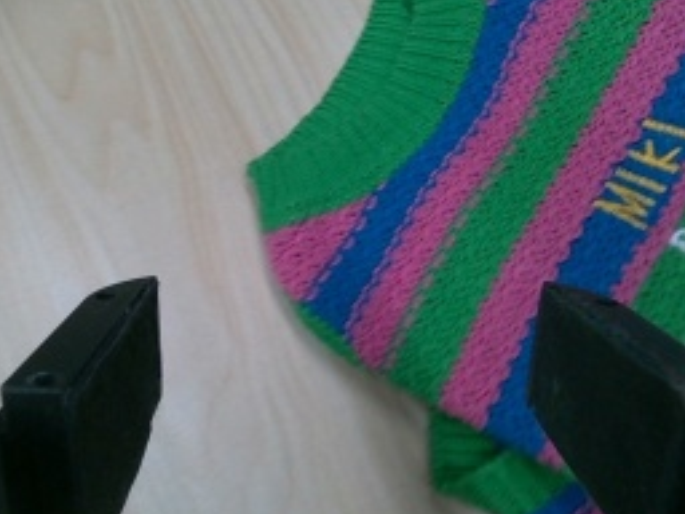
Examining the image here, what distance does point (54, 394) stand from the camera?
61 mm

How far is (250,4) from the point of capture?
21.8 centimetres

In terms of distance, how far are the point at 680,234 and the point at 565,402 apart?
0.344 ft

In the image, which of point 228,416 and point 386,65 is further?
point 386,65

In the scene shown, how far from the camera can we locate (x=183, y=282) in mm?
185

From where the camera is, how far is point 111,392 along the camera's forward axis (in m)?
0.073

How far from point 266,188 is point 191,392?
0.068 metres

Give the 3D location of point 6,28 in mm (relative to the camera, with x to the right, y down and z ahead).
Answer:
(-135, -92, 224)

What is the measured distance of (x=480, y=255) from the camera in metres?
0.172

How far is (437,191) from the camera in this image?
0.588 ft

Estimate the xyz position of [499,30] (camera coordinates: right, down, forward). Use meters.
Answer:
(0.051, -0.075, 0.199)

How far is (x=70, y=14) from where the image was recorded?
224 millimetres

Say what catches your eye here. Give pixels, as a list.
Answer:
- ribbed green neck band (392,100)

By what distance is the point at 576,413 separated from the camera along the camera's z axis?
0.090m

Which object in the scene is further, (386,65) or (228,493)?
(386,65)

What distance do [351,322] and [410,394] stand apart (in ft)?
0.088
